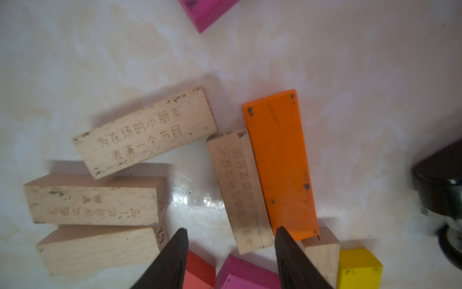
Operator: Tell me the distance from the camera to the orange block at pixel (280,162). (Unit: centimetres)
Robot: 9.4 cm
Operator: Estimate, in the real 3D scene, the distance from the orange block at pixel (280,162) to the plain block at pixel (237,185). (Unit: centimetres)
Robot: 2.8 cm
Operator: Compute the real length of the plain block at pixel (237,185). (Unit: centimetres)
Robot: 7.7 cm
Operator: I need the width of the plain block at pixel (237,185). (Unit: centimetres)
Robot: 2.4 cm
